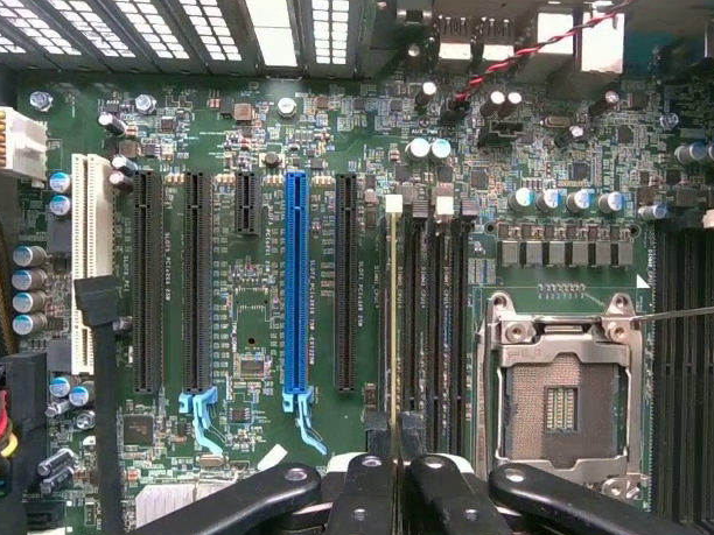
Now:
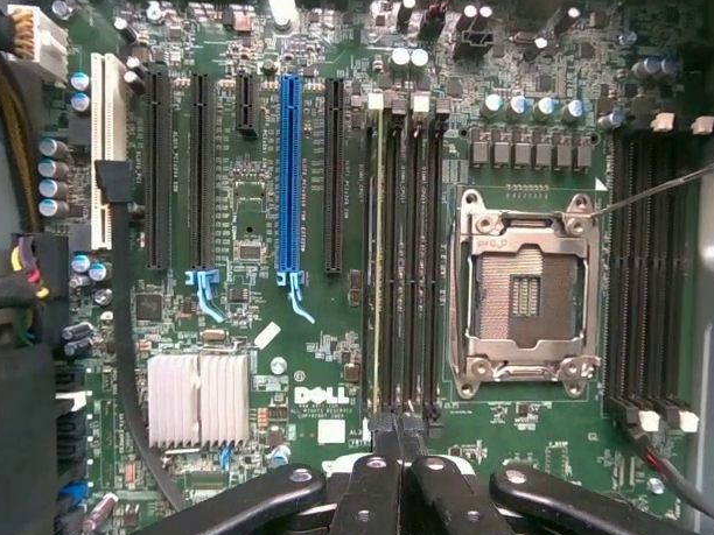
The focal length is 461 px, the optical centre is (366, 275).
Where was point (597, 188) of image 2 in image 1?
[639, 285]
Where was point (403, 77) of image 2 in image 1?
[422, 168]
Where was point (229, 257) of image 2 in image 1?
[228, 371]
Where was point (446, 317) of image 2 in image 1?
[473, 434]
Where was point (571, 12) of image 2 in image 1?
[608, 96]
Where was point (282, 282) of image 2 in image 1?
[290, 408]
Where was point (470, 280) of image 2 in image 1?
[500, 394]
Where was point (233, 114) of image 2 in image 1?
[232, 213]
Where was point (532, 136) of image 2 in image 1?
[566, 231]
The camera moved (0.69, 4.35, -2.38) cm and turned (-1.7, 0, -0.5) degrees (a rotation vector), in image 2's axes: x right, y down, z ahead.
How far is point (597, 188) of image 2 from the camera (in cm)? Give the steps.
Match in image 1: (639, 285)
Lens distortion: small
Without the rotation = (639, 285) rotated by (1.7, 0, 0.5) degrees = (639, 274)
Shift in y = 274 − 188 = 86 px
Pixels from centre = 274 − 275 = -1 px
Depth = (focal length × move down − pixels from centre × move ahead) / shift = (461 × 4.35 − (-1) × (-2.38)) / 86 = (2005.35 − 2.38) / 86 = 2002.97 / 86 = 23.3 cm
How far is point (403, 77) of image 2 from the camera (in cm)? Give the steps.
Match in image 1: (422, 168)
Lens distortion: small
Without the rotation = (422, 168) rotated by (1.7, 0, 0.5) degrees = (423, 154)
Shift in y = 154 − 77 = 77 px
Pixels from centre = 154 − 275 = -121 px
Depth = (focal length × move down − pixels from centre × move ahead) / shift = (461 × 4.35 − (-121) × (-2.38)) / 77 = (2005.35 − 287.98) / 77 = 1717.37 / 77 = 22.3 cm
